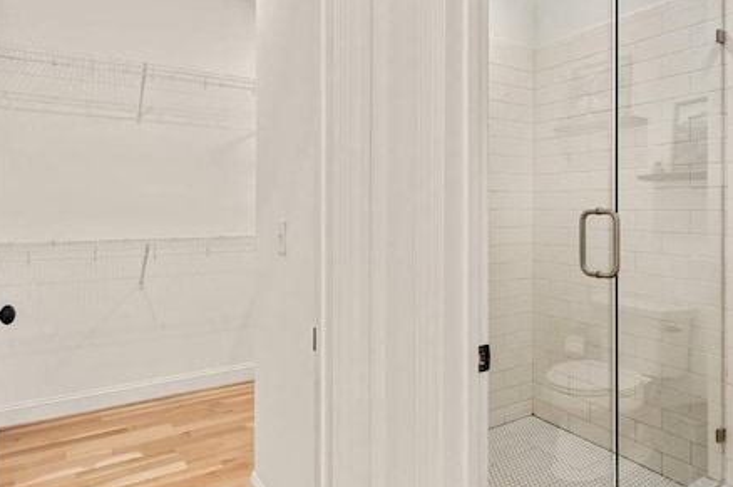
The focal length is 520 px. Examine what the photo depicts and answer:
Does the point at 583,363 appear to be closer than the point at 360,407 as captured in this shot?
No

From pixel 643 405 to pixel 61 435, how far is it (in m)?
2.81

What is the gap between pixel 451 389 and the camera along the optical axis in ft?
3.49

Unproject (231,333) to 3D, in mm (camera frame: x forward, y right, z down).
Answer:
(3578, -890, 596)

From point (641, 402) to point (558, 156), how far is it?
105cm

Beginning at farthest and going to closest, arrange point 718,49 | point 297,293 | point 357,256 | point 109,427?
point 109,427
point 718,49
point 297,293
point 357,256

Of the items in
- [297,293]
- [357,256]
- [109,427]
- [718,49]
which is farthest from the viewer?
[109,427]

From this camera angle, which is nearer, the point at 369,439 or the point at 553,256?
the point at 369,439

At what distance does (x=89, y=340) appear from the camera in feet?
10.3

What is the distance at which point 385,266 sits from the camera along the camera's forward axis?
3.66ft

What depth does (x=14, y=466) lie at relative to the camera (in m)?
2.55

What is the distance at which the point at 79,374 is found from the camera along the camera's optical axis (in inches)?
123

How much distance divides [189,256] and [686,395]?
2.81 metres

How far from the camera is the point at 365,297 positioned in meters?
1.16

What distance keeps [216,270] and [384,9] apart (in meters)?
2.69

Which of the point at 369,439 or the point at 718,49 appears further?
the point at 718,49

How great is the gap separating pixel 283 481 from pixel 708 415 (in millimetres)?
1653

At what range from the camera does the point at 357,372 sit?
3.91 ft

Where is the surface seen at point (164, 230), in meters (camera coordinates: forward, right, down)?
(3.33, -1.25, -0.09)

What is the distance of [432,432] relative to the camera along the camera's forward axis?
108 cm

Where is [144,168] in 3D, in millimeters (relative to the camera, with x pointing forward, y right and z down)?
(3234, -1338, -462)

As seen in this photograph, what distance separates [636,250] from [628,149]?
1.33ft

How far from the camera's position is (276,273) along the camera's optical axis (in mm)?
1795
